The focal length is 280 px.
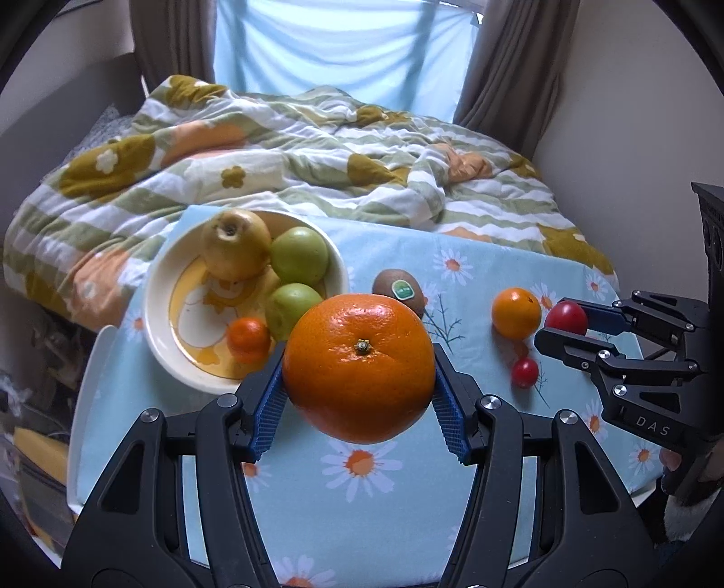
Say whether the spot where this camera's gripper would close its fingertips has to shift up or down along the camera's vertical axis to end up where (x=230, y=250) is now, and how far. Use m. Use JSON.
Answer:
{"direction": "up", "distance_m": 0.058}

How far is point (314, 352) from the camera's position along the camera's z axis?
0.281 ft

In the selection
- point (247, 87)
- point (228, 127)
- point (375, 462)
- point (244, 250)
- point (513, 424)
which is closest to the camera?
point (513, 424)

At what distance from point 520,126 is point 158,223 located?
157.5 centimetres

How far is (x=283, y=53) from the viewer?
1.028 m

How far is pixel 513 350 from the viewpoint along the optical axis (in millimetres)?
264

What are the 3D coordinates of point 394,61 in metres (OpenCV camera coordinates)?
(0.170, -1.070, 1.077)

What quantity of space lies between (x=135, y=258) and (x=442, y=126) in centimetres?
119.8

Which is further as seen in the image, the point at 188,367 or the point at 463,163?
the point at 463,163

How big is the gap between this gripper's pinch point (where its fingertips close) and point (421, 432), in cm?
13.5

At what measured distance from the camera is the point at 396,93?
3.996 feet

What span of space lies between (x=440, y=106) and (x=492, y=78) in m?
0.367

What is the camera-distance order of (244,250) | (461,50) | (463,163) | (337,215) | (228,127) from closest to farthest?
1. (244,250)
2. (337,215)
3. (228,127)
4. (463,163)
5. (461,50)

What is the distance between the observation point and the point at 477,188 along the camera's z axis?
79.9 cm

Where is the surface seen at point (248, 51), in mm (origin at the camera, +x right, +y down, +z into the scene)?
(-569, -1150, 990)

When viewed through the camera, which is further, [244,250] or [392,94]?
[392,94]

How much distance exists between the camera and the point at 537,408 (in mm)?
224

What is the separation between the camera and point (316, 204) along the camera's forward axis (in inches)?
23.72

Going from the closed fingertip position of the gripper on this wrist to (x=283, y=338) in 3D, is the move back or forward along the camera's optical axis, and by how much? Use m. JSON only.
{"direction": "forward", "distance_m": 0.070}

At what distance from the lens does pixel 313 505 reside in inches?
6.23

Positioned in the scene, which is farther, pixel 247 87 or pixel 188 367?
pixel 247 87

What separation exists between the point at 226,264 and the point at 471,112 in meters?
1.390

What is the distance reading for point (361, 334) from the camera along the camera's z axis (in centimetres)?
8.8

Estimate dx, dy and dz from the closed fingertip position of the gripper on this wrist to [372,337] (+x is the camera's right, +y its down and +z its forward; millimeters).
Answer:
(4, -15, -43)

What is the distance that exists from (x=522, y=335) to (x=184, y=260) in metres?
0.364

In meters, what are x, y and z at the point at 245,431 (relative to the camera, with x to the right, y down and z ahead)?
(-0.033, 0.044, 0.066)
